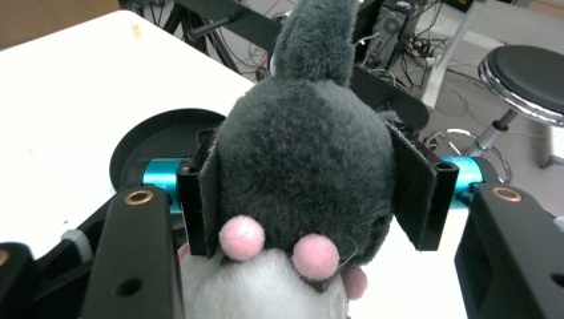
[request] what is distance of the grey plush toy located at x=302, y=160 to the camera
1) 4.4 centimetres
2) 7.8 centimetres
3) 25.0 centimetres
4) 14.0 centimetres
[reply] 2
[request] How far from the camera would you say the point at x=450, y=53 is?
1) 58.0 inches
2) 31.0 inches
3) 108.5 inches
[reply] 1
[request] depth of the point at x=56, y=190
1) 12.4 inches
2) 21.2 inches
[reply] 1
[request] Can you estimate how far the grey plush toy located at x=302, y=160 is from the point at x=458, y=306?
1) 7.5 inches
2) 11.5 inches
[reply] 2
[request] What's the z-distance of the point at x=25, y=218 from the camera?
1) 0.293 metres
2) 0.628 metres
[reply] 1
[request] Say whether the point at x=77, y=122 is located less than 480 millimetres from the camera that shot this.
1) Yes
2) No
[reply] 1
